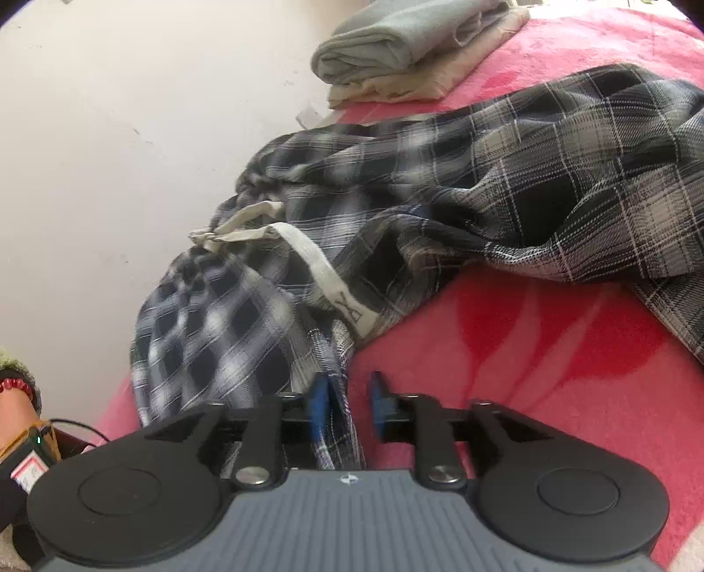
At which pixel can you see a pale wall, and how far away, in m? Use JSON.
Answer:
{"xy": [110, 132], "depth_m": 0.739}

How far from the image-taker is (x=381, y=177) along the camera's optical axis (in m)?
0.22

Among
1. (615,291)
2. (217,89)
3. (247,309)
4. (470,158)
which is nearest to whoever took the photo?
(615,291)

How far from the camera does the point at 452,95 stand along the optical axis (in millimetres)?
261

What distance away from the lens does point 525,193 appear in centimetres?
12.2

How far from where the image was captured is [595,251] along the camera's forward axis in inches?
3.98

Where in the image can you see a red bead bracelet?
(19, 385)

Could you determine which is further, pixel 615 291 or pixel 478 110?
pixel 478 110

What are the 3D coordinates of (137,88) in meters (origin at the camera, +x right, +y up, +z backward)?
(-0.724, 0.715, -0.729)

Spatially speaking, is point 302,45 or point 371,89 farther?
point 302,45

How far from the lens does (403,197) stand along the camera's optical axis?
0.20m

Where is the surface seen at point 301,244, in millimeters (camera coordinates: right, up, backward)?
(-38, 42, -225)

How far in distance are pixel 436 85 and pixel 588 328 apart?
26.5 centimetres

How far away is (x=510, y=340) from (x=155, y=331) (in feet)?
1.18

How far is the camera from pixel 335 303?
7.30 inches

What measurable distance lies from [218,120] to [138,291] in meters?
0.67

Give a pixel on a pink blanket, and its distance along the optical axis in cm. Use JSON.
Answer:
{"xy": [550, 374], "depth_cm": 11.8}

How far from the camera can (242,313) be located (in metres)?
0.24

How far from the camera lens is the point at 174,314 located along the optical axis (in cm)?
32.5

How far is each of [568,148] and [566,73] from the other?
187mm
